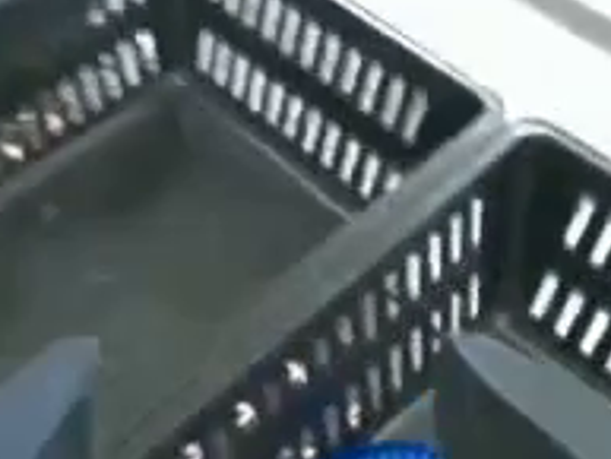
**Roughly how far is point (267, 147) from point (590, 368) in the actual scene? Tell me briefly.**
Roughly 0.163 meters in a straight line.

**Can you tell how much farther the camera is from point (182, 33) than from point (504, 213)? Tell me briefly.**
Estimated 0.091 meters.

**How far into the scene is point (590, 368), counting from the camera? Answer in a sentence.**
It's 0.398 meters away.

